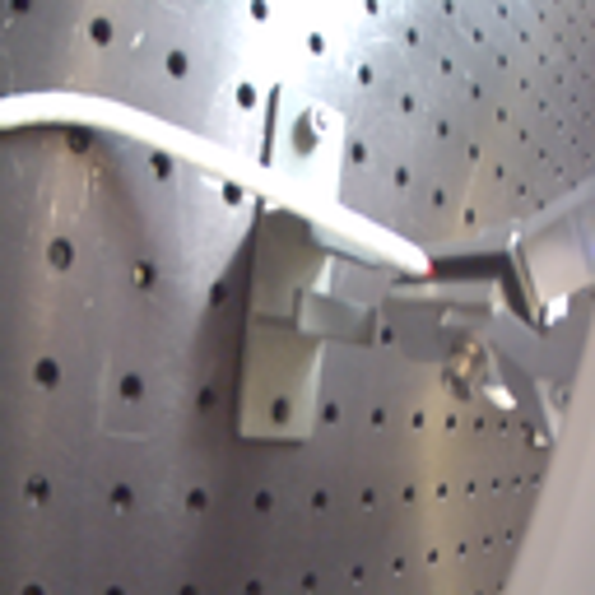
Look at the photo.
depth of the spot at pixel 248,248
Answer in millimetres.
153 mm
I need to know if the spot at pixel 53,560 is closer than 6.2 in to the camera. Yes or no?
yes
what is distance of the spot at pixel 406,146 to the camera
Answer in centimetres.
19.5 cm
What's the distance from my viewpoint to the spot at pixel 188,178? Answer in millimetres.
140 mm
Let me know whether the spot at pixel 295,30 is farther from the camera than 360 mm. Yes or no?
no
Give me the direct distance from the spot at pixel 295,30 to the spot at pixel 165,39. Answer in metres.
0.049 m
